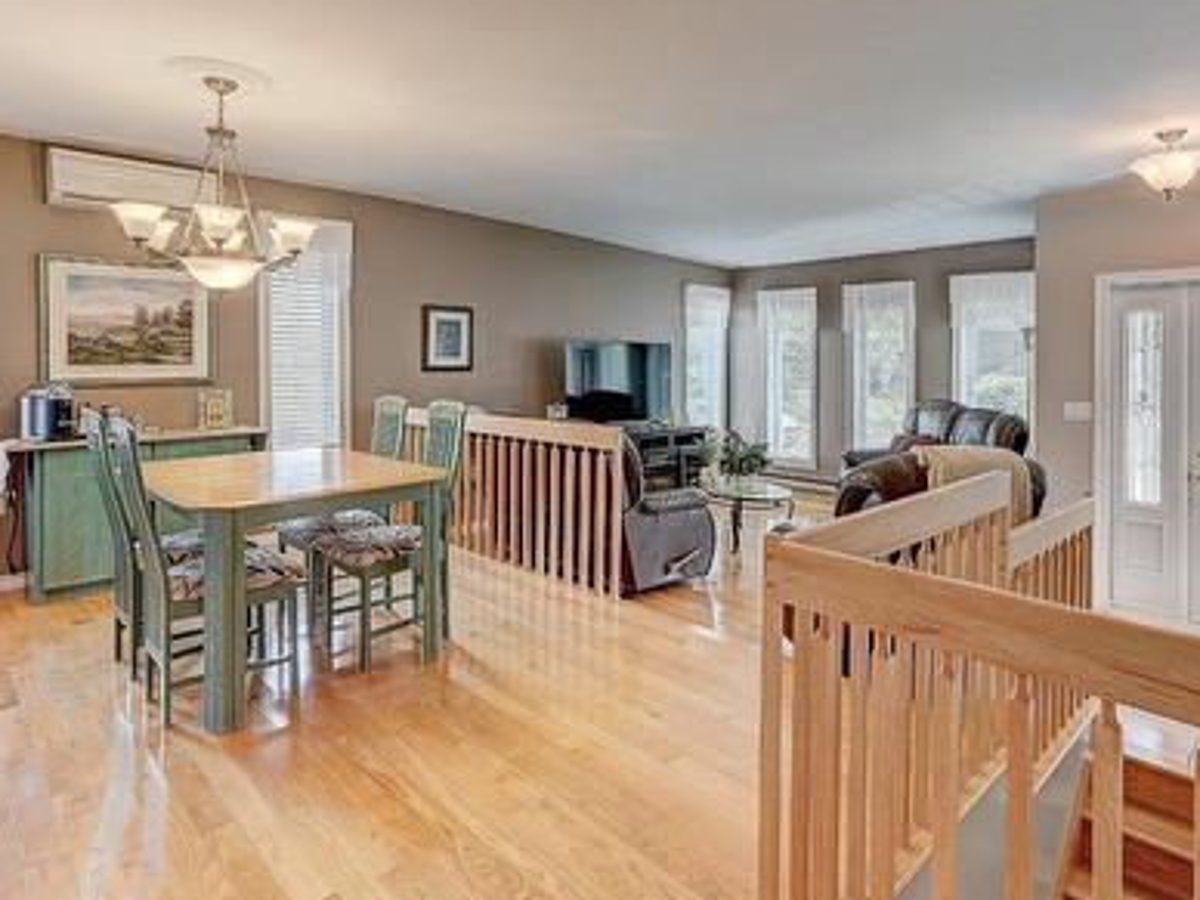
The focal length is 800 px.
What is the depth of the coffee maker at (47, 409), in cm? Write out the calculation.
Endpoints: (47, 384), (47, 441)
Real size ≈ 30.6 cm
Size in pixels = 441 − 384 = 57 px
Distance from the camera = focal length × real size / size in pixels = 800 × 30.6 / 57 = 429.5 cm
